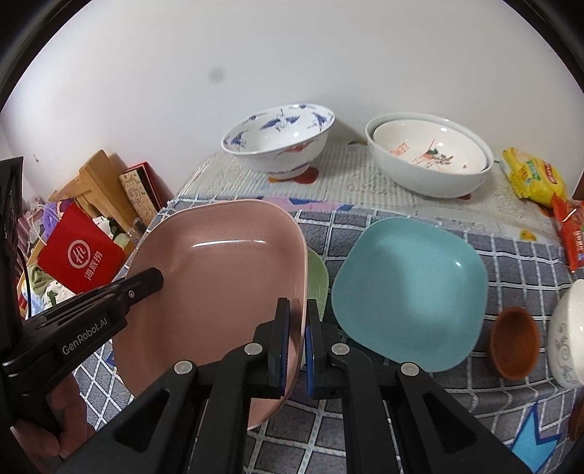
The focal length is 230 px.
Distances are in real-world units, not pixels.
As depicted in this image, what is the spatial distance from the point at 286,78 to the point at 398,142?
0.756 feet

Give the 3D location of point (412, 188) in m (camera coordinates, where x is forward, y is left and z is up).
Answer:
(0.252, -0.148, 0.076)

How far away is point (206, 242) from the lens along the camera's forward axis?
0.189 m

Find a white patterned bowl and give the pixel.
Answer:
(569,335)

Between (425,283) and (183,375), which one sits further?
(425,283)

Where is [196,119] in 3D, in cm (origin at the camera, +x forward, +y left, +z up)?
(42.6, 23.4, 30.3)

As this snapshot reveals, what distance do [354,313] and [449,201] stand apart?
20.8 cm

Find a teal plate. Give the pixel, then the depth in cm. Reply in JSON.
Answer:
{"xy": [409, 292], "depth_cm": 19.9}

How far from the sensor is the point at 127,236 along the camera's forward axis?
73.8 cm

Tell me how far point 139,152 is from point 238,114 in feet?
1.294

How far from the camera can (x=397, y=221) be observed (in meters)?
0.221

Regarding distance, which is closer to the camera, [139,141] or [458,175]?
[458,175]

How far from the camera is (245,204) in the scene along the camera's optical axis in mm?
160

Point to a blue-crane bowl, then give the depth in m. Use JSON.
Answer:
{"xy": [279, 139], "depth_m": 0.387}

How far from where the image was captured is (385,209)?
0.261 metres

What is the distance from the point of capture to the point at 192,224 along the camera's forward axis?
0.175 m

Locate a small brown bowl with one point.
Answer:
[515,341]

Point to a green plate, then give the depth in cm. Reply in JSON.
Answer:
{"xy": [317, 283], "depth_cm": 18.5}

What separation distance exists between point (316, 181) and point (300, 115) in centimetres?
14.5

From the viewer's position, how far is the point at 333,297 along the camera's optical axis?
18.1cm

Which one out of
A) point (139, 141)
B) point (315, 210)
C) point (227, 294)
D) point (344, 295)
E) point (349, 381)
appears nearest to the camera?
point (349, 381)

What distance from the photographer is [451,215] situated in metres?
0.234
